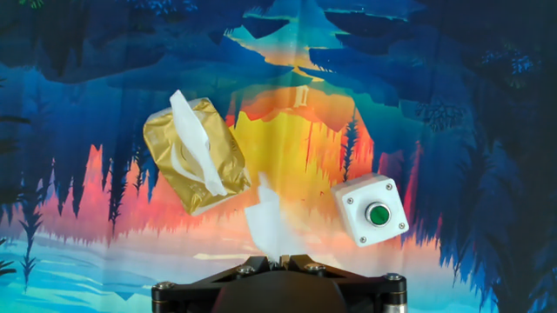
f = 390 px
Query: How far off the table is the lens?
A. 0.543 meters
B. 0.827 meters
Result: A. 0.543 meters
